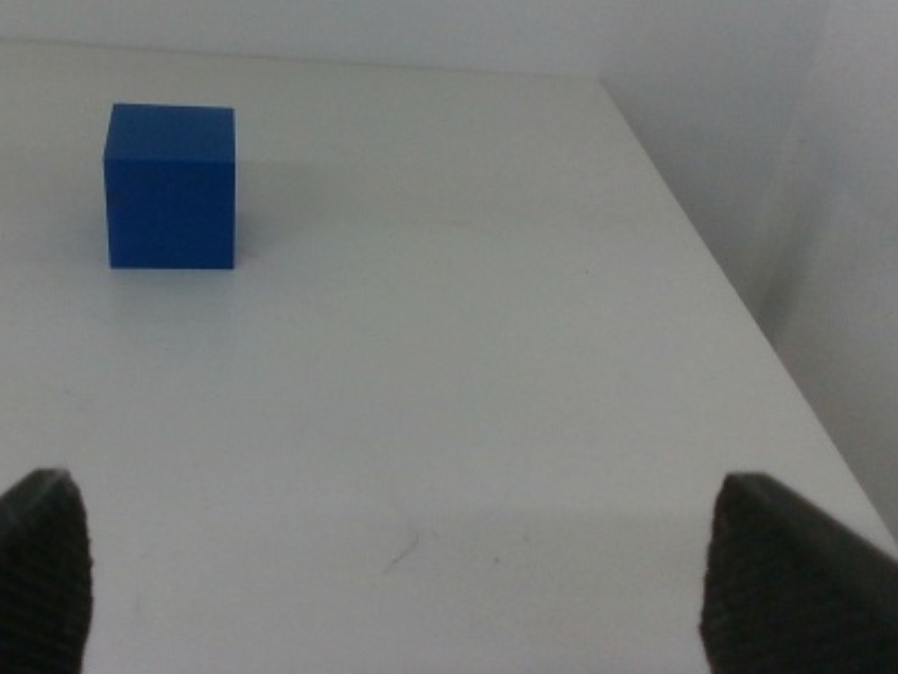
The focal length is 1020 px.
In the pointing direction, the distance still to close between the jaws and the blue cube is thirty-one centimetres.
